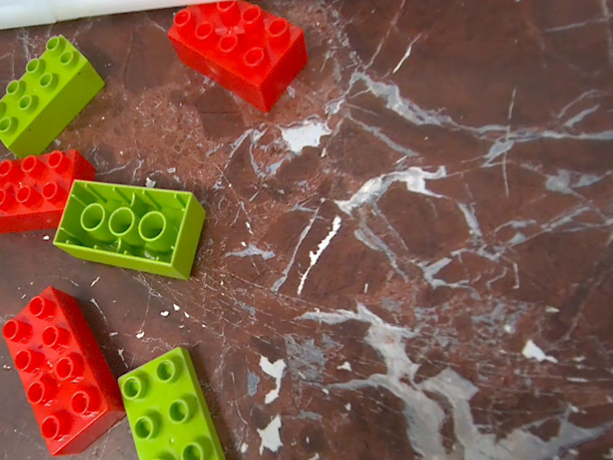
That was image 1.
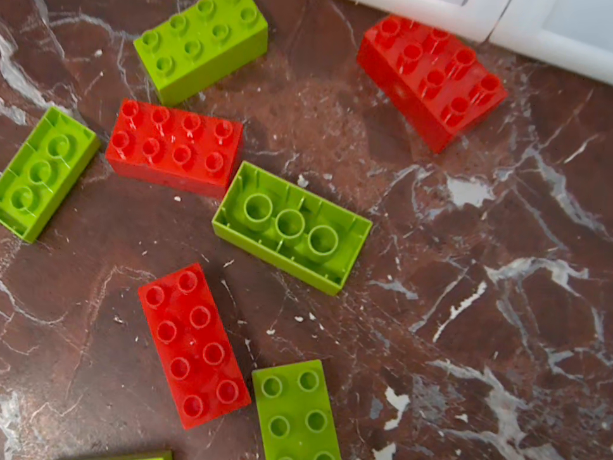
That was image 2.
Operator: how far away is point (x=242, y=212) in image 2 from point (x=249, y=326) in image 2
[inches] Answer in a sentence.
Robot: The straight-line distance between point (x=249, y=326) in image 2 and point (x=242, y=212) in image 2 is 2.0 inches.
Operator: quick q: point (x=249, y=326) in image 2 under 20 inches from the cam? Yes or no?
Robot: yes
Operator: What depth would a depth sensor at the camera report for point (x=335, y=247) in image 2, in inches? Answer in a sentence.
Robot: The distance between the camera and point (x=335, y=247) in image 2 comes out to 7.8 inches.
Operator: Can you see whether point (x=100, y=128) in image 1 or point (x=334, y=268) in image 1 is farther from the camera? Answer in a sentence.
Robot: Between point (x=100, y=128) in image 1 and point (x=334, y=268) in image 1, the greater distance from the camera belongs to point (x=100, y=128) in image 1.
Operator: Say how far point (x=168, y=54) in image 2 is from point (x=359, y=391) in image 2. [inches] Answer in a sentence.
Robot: In the real scene, point (x=168, y=54) in image 2 and point (x=359, y=391) in image 2 are separated by 7.2 inches, point to point.
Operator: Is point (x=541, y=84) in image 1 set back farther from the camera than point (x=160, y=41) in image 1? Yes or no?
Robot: no
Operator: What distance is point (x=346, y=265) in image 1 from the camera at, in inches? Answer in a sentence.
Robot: The distance from the camera to point (x=346, y=265) in image 1 is 7.2 inches.
